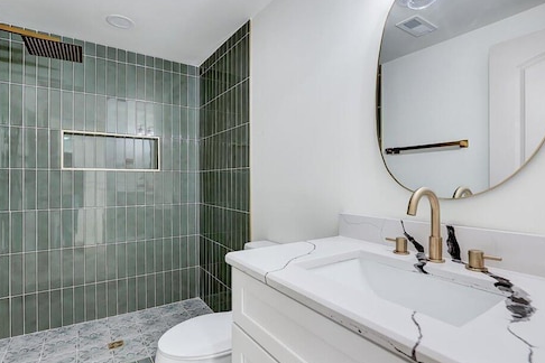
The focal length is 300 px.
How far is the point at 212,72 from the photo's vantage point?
2.67 meters

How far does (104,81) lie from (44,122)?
0.57m

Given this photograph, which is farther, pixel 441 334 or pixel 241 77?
pixel 241 77

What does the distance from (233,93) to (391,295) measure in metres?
1.81

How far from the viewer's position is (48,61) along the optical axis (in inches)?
90.2

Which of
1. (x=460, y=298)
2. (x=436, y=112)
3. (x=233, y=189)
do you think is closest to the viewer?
(x=460, y=298)

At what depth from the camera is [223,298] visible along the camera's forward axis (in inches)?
94.5

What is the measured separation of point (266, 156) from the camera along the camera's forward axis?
1946mm

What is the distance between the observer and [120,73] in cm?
256

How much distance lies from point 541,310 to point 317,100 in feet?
3.83

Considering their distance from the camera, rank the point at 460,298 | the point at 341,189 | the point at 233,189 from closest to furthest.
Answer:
the point at 460,298
the point at 341,189
the point at 233,189

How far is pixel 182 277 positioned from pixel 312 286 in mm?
2417

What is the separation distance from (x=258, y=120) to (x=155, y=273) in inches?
67.8

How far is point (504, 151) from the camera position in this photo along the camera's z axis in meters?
0.92

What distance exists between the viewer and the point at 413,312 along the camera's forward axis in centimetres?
61

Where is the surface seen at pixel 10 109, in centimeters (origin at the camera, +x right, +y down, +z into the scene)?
(-192, -53, 216)

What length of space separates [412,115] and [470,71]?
0.73 ft

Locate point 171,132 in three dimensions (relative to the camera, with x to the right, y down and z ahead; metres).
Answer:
(-0.95, -0.45, 2.79)

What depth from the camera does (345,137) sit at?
139 centimetres

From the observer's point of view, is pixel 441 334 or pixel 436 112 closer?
pixel 441 334

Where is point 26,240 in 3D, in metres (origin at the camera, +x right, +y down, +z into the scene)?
(-1.86, 0.44, 2.23)

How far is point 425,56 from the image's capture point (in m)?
1.13

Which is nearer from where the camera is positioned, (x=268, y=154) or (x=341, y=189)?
(x=341, y=189)
